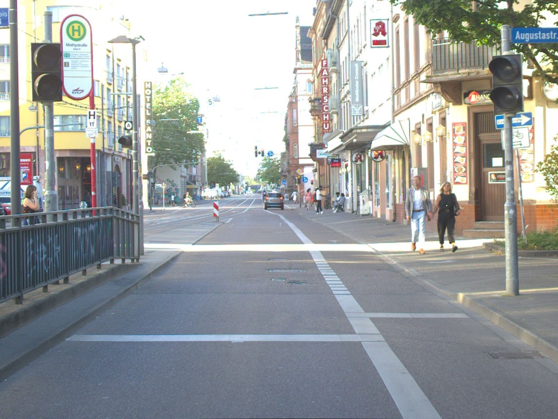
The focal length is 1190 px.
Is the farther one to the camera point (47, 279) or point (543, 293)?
point (543, 293)

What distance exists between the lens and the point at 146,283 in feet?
59.6

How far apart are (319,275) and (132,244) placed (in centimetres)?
342

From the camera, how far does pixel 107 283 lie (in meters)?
17.2

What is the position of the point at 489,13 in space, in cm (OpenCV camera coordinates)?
(455, -419, 2573)

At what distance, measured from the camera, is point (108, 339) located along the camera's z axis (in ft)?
38.9

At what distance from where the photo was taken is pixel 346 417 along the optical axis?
7.86 metres

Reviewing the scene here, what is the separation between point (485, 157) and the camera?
31.7 m

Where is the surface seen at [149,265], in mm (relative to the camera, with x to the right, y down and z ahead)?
(-2370, 1008, 21892)

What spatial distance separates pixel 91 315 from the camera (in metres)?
13.2

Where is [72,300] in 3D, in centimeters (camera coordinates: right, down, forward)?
(-250, 109, 1451)

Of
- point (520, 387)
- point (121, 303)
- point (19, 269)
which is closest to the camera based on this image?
point (520, 387)

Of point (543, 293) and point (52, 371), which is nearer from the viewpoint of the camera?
point (52, 371)

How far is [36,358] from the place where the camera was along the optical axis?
10231mm

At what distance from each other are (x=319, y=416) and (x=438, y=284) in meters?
11.5

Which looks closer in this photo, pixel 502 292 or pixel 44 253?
pixel 44 253

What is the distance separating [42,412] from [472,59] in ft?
79.3

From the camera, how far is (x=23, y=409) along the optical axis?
8139 millimetres

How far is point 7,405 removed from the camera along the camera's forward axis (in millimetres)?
8198

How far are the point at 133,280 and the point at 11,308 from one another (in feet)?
20.4

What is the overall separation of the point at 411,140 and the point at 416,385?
32.9 m

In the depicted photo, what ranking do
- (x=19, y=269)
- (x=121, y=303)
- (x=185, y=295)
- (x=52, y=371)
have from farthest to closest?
(x=185, y=295) → (x=121, y=303) → (x=19, y=269) → (x=52, y=371)

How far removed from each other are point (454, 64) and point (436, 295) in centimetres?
1522
